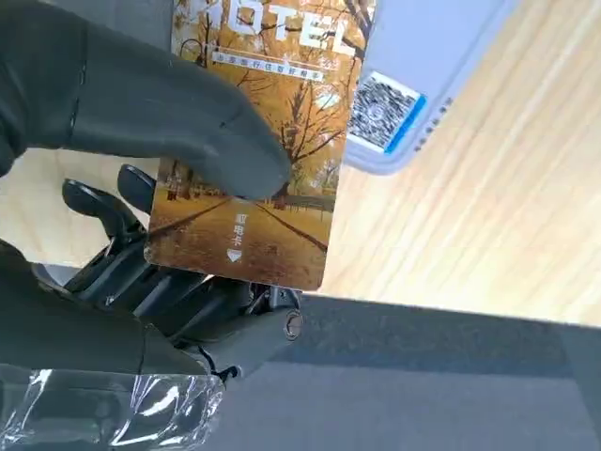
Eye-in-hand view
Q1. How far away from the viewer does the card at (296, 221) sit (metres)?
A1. About 0.121 m.

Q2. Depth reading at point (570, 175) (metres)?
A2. Its depth is about 0.195 m.

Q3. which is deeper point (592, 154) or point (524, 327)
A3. It's point (524, 327).

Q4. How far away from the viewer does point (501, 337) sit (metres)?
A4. Point (501, 337) sits about 1.677 m away.

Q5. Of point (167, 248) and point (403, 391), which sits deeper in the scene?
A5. Point (403, 391) lies farther out.

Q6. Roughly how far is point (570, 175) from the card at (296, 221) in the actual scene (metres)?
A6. Straight line: 0.147 m.

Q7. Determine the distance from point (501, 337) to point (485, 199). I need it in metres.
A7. I get 1.710 m.

